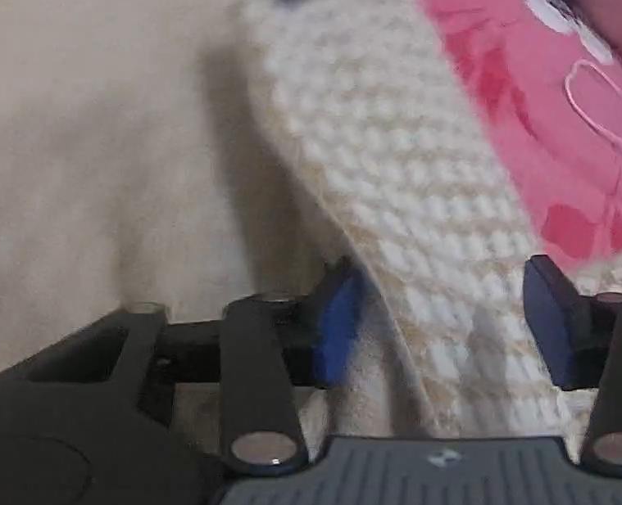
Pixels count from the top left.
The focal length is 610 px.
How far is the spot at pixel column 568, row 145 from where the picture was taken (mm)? 366 mm from the camera.
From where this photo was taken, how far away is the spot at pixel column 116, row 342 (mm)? It's about 89 mm away.
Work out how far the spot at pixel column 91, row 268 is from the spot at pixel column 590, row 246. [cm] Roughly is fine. Estimated: 27 cm.
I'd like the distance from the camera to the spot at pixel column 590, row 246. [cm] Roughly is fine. Roughly 31 cm.
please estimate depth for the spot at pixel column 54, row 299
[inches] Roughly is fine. Close to 5 in.
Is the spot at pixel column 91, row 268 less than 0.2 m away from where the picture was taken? yes
